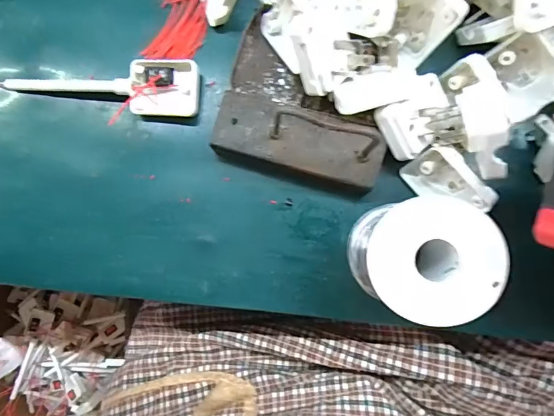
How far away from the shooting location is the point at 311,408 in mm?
329

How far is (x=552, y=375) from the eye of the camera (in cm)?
32.7

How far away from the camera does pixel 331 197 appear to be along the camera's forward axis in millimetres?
293

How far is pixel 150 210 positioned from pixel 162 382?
6.79 inches

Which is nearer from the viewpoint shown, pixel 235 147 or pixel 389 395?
pixel 235 147

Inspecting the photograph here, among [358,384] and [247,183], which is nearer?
[247,183]

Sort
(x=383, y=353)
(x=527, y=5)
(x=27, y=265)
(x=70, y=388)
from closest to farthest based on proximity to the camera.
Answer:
(x=527, y=5) < (x=27, y=265) < (x=383, y=353) < (x=70, y=388)

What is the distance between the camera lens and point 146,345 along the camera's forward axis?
416 mm

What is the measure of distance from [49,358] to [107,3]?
0.601m

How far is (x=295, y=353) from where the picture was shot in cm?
35.2

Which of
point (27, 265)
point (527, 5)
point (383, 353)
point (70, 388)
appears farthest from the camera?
point (70, 388)

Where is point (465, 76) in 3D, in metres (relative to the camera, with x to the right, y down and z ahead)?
(0.113, -0.079, 0.270)

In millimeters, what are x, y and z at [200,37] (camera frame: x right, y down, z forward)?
(-57, -124, 300)

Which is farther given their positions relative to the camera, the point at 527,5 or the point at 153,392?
the point at 153,392

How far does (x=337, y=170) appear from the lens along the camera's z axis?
273mm

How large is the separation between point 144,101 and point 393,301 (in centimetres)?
20.9

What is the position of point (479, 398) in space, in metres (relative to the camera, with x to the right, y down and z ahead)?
(0.145, 0.139, 0.321)

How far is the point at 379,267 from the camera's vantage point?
0.226m

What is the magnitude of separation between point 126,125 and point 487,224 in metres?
0.238

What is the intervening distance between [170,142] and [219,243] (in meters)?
0.082

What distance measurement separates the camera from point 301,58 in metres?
0.251

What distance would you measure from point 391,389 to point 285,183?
7.65 inches

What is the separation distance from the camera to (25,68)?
0.995 feet
